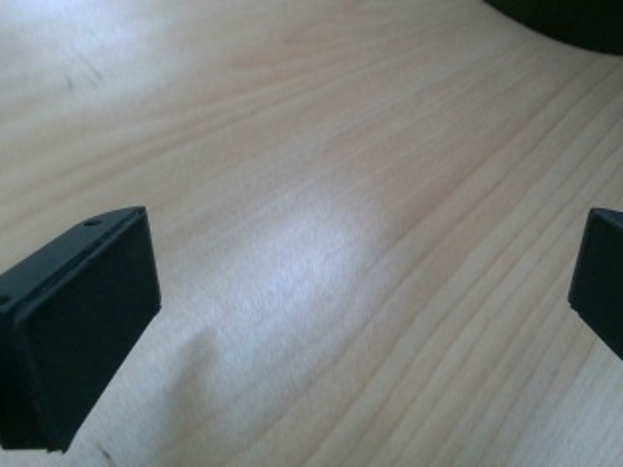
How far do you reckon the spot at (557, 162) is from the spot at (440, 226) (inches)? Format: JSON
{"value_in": 2.8}
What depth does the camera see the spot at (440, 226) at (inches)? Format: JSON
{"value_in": 6.3}
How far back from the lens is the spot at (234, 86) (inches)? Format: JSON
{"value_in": 7.2}
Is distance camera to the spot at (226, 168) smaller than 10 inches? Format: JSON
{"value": true}
